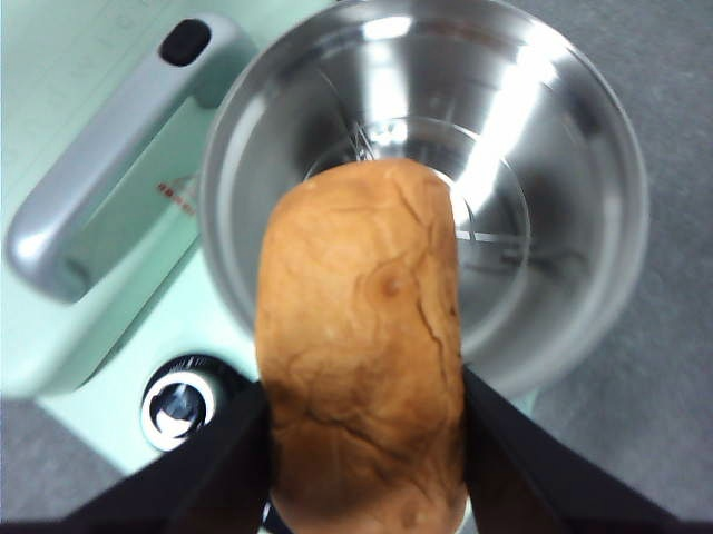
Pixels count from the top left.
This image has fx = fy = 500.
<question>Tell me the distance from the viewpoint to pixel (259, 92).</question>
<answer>19.2 centimeters, roughly.</answer>
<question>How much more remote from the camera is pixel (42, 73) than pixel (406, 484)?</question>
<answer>Roughly 14.3 centimeters.</answer>
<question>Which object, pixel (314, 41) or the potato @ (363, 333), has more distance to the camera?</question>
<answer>I'd go with pixel (314, 41).</answer>
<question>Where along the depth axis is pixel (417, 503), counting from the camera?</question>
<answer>The depth is 10.4 centimeters.</answer>
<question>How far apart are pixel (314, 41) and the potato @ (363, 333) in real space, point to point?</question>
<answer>Somewhere around 14.2 centimeters.</answer>
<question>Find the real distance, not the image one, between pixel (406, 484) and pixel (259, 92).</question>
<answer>Around 15.1 centimeters.</answer>
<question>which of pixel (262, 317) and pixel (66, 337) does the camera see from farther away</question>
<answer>Pixel (66, 337) is the farther one.</answer>
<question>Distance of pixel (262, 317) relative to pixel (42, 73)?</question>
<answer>I'd say 21.9 centimeters.</answer>
